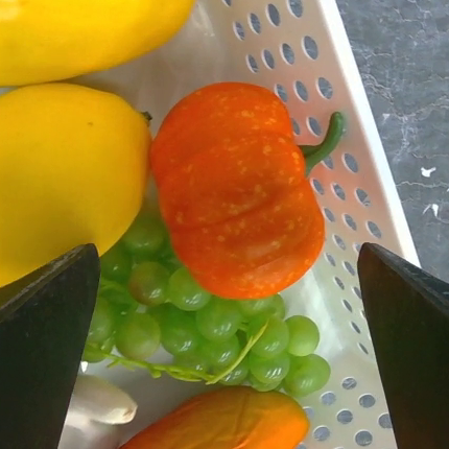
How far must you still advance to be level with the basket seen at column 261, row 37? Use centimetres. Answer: ~8.0 cm
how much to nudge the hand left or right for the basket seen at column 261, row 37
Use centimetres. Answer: right 1.3 cm
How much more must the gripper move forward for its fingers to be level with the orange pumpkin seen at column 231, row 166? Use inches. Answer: ~0.7 in
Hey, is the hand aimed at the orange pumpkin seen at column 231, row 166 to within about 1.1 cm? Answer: no
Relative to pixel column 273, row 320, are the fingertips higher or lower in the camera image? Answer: higher
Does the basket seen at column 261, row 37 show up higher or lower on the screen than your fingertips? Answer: higher
